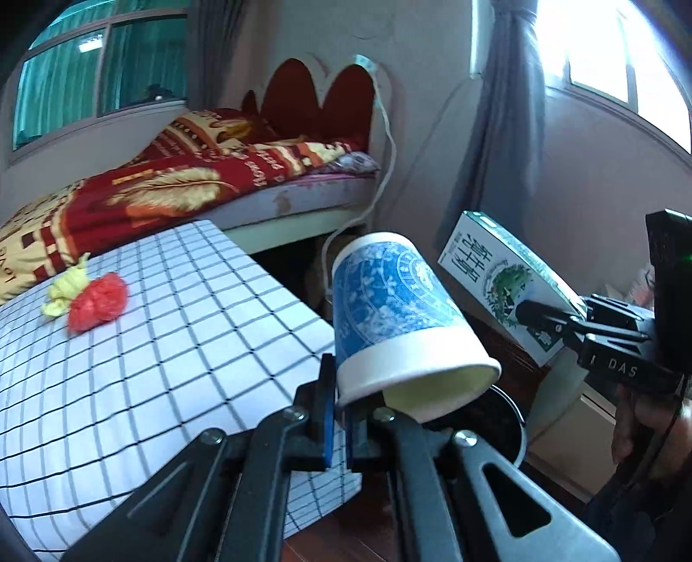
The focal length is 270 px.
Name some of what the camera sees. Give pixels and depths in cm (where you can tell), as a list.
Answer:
- blue-and-white paper cup (398, 311): 9.8 cm
- yellow wad (69, 285)
- red crumpled wad (98, 300)
- checked table (181, 346): 23.8 cm

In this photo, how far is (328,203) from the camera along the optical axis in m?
0.89

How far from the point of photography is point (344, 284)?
0.12 metres

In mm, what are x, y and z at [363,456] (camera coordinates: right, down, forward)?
(7, 46, 65)

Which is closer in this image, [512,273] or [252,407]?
[512,273]

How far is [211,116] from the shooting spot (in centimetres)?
116.4

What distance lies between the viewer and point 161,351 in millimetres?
228

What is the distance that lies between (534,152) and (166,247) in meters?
0.86

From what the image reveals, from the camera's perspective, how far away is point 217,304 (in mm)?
298

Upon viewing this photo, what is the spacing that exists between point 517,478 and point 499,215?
0.71m

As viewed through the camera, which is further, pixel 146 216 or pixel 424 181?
pixel 424 181

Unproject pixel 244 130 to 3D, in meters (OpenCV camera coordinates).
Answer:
(-0.515, -0.895, 1.182)

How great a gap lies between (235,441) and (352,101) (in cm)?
120.2

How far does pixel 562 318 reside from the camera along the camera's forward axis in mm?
130

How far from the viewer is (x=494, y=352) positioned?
0.87 m

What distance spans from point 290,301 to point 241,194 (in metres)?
0.47

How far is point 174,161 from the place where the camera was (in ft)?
2.48

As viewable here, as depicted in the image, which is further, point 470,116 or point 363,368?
point 470,116
